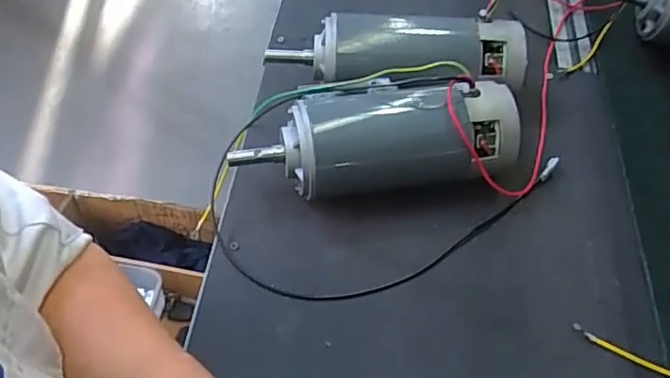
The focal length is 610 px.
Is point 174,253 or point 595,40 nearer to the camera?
point 595,40

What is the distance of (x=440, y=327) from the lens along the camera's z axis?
456 mm

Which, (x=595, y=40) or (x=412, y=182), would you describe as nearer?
(x=412, y=182)

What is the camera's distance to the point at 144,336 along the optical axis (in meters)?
0.295

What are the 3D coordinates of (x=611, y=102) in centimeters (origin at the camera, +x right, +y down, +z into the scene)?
(28.2, -8.8, 62.0)

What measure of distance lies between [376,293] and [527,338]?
11.7 centimetres

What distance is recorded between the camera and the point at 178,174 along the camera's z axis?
65.49 inches

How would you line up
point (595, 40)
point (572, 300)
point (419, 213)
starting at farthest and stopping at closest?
point (595, 40)
point (419, 213)
point (572, 300)

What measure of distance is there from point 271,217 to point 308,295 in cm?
7.8

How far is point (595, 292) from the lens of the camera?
0.475m

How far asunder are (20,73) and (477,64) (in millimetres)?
1601

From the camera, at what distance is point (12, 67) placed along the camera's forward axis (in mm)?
1752

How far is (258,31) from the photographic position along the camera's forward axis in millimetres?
1742

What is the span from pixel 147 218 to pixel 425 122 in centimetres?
61.2

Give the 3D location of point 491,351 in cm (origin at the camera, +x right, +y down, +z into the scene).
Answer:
(11.5, 11.9, 44.7)

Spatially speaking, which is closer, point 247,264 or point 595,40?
point 247,264

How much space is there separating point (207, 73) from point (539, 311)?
4.733 feet

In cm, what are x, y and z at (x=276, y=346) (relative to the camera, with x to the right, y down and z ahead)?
(-4.2, 11.2, 43.3)

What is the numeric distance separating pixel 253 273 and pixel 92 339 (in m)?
0.181

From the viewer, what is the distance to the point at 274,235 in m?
0.493

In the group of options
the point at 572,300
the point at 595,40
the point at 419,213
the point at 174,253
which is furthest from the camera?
the point at 174,253

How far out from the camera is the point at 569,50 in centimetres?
66.4

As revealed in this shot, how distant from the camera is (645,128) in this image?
0.591 metres
